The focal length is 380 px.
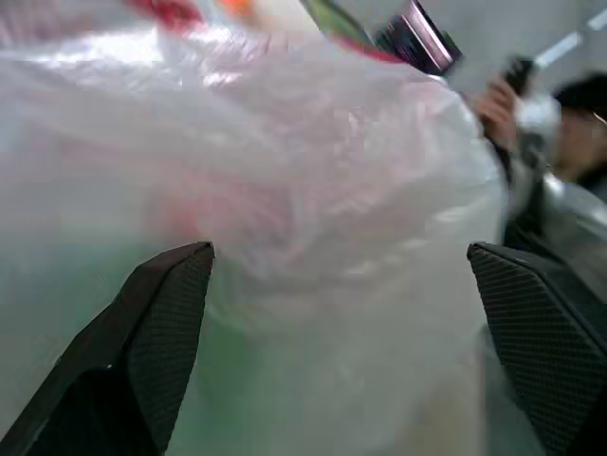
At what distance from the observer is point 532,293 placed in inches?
3.01

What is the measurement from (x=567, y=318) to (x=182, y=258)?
0.254ft

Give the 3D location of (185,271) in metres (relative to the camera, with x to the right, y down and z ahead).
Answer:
(-0.026, 0.009, 0.084)

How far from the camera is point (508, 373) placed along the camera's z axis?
8.7cm

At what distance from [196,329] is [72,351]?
31 millimetres

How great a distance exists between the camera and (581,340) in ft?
0.207

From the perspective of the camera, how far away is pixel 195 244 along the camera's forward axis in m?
0.097

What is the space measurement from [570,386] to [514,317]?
0.020 meters

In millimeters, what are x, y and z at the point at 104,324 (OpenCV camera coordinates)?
(-33, 16, 63)

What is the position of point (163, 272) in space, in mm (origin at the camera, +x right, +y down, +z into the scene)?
(-28, 9, 76)

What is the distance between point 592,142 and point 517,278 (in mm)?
694

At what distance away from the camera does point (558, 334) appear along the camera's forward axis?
69mm

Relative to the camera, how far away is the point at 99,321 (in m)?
0.064

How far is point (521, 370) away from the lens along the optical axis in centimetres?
7.9

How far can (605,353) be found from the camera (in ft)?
0.192

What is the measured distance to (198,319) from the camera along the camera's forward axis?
3.60 inches
